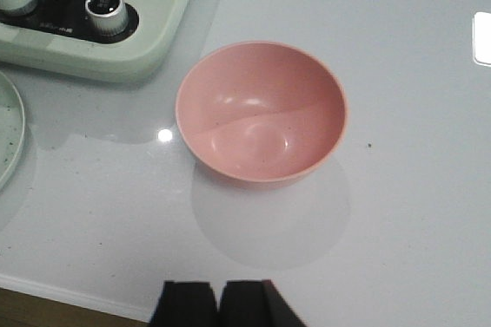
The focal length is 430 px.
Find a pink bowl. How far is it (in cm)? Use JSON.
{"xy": [262, 106], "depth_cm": 38.8}
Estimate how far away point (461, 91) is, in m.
0.416
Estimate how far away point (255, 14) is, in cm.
46.2
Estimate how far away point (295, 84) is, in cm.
37.2
